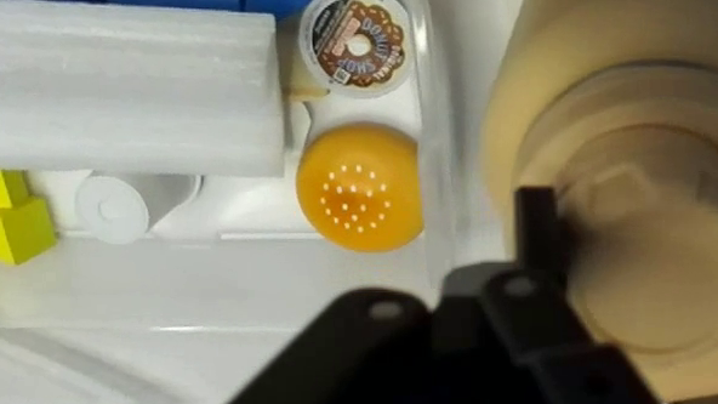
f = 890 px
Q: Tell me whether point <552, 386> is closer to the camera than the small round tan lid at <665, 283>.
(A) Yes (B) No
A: (A)
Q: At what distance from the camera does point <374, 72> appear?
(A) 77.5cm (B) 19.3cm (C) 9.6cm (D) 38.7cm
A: (D)
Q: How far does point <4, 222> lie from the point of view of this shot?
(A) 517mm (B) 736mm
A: (A)
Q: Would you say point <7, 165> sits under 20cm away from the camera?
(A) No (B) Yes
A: (A)
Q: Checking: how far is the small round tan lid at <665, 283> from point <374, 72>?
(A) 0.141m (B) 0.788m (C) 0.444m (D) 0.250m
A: (D)
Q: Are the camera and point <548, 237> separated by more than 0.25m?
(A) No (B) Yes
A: (A)
